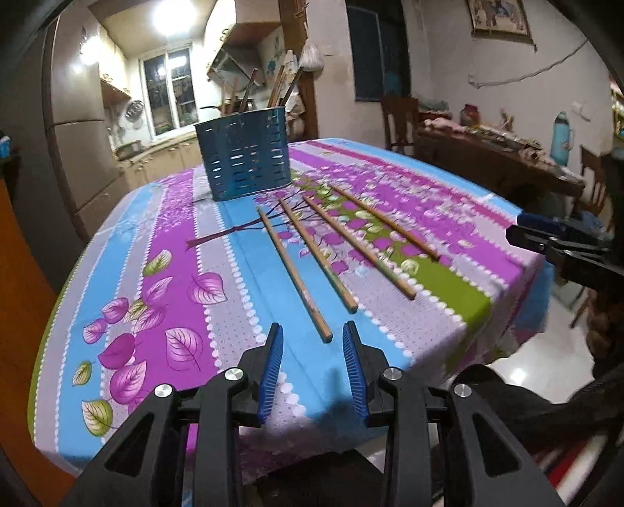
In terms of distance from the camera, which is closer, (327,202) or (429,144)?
(327,202)

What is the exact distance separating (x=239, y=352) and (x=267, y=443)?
68 mm

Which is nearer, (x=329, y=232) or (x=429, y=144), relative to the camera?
(x=329, y=232)

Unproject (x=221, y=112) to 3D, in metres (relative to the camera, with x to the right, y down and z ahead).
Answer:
(-0.945, -1.607, 2.024)

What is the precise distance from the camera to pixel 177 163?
8.213ft

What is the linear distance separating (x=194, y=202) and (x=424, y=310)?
410mm

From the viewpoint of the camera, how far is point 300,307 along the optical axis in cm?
18.7

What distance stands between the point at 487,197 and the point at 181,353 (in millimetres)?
498

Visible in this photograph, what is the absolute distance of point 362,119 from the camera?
1.62m

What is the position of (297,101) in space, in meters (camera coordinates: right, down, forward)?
(-0.095, -1.135, 1.379)

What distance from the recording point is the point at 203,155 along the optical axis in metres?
0.34

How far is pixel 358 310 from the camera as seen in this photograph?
7.11 inches

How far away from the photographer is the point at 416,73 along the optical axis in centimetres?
162.3

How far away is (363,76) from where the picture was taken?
4.774ft

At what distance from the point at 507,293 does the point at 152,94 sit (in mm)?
3954

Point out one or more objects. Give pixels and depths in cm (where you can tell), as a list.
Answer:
- dark wooden table [488, 156]: 73.2 cm
- blue slotted utensil holder [245, 154]: 34.8 cm
- fridge [78, 129]

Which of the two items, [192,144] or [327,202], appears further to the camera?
[192,144]

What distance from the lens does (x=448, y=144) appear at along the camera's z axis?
2.943 feet
